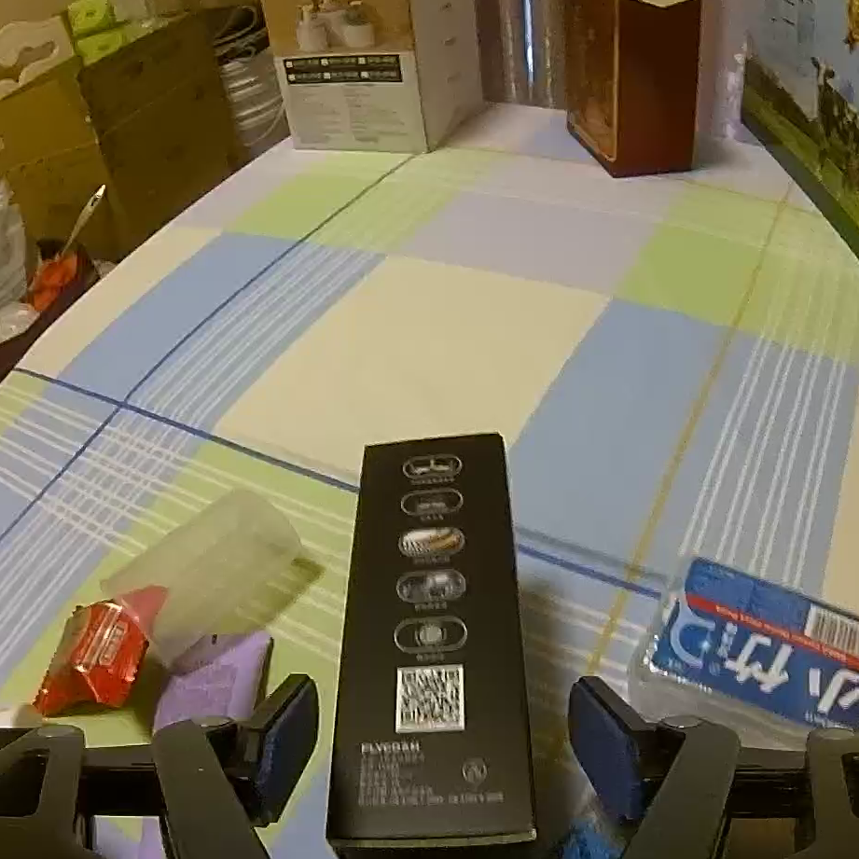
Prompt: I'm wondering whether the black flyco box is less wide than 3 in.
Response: yes

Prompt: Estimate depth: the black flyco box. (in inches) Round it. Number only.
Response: 5

